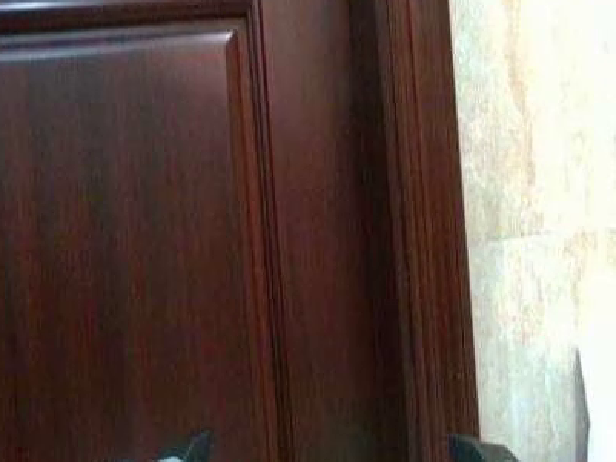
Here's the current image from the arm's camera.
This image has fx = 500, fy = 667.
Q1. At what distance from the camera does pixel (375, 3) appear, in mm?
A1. roughly 573 mm

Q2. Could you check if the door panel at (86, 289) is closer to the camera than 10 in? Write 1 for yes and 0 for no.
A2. 0

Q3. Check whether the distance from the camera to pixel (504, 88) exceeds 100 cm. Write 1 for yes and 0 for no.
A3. 0

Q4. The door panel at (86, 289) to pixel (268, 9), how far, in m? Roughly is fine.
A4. roughly 0.34 m

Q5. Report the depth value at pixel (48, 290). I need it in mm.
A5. roughly 586 mm

